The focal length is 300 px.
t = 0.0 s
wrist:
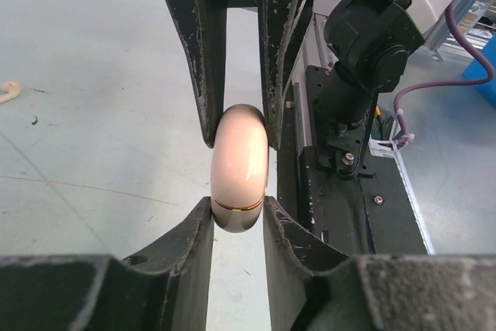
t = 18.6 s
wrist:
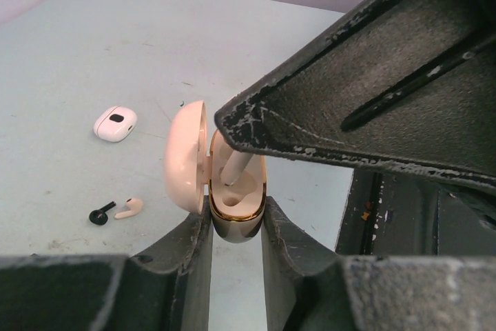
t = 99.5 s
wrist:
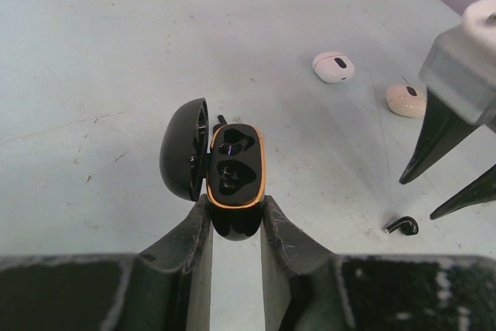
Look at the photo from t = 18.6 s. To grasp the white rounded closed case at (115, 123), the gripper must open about 52mm.
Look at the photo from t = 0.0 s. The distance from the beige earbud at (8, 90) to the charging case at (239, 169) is 328mm.
